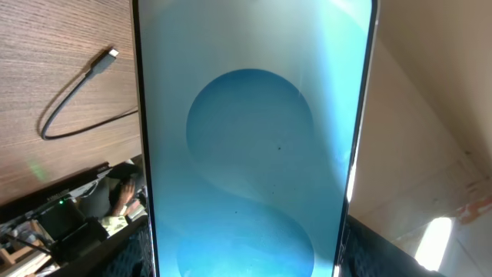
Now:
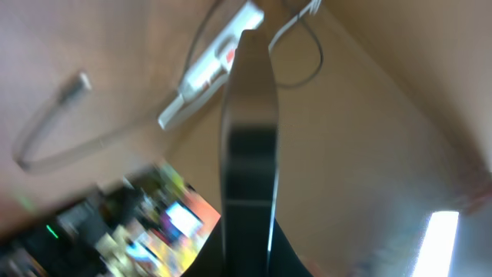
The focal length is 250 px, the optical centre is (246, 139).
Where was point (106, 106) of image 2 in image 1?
[128, 85]
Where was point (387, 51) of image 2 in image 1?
[408, 52]
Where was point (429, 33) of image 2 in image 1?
[458, 37]
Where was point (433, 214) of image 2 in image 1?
[435, 220]
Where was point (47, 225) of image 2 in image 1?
[60, 201]
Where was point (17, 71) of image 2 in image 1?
[53, 42]
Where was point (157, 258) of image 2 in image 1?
hidden
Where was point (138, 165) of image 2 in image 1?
hidden
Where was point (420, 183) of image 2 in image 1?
[426, 189]
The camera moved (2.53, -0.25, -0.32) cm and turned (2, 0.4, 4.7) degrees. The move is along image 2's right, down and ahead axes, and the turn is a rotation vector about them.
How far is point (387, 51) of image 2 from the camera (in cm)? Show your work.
Match in image 1: (408, 52)
Lens distortion: small
Without the rotation = (408, 52) rotated by (-2, -0.4, -4.7) degrees = (396, 49)
Shift in x = 396 - 387 = 9 px, too small to triangulate
Depth by eye ≈ 66.8 cm
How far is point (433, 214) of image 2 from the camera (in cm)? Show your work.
Match in image 1: (435, 220)
Lens distortion: small
Without the rotation = (435, 220) rotated by (-2, -0.4, -4.7) degrees = (441, 213)
Shift in x = 441 - 433 = 8 px, too small to triangulate
Depth by eye ≈ 85.3 cm
